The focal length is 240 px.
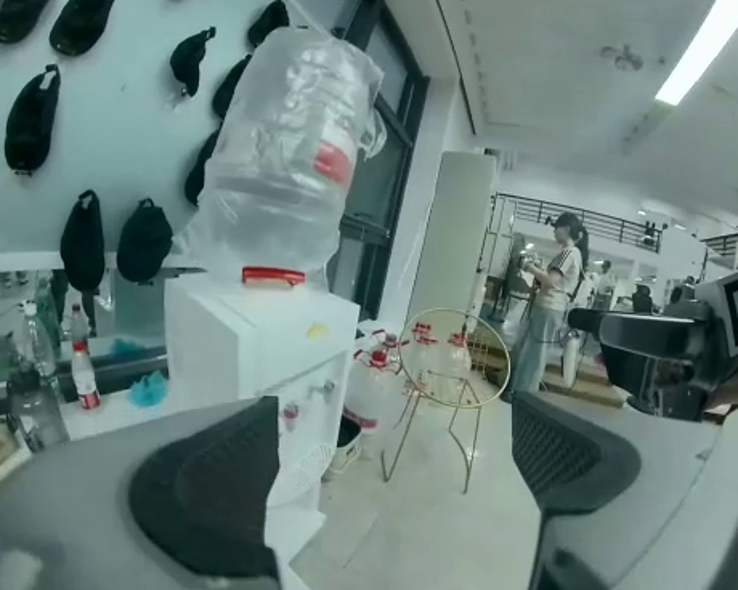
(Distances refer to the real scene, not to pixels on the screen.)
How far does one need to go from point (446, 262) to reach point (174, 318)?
1.69 m

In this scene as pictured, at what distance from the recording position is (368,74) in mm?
354

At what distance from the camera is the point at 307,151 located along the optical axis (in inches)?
13.35

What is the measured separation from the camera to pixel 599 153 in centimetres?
197.8

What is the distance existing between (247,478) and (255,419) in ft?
0.07

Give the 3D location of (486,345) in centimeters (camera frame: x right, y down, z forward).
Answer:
(131.2, 58.6, 250.7)

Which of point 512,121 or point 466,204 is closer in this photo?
point 466,204

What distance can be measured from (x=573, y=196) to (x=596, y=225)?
1.19m

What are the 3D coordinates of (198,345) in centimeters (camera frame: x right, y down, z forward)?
(-26.4, 8.0, 33.8)

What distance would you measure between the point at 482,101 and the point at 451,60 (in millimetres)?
970

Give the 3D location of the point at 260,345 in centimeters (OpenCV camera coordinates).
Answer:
(-14.6, 6.9, 31.6)

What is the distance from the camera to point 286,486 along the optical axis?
0.45m

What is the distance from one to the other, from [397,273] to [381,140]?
1427 millimetres

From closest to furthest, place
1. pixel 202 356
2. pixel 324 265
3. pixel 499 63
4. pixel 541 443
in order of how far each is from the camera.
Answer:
pixel 541 443 < pixel 202 356 < pixel 324 265 < pixel 499 63

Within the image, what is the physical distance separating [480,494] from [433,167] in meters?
2.14

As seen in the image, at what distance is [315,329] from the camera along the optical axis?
1.350 ft

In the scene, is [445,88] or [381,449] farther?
[445,88]

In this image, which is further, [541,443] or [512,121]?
[512,121]

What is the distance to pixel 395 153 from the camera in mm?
1706

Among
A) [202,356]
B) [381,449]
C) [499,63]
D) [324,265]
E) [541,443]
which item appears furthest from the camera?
[499,63]

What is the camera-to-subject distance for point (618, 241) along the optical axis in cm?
506.4

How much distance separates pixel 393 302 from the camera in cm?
195.6

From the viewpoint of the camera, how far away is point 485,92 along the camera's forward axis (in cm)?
190.5
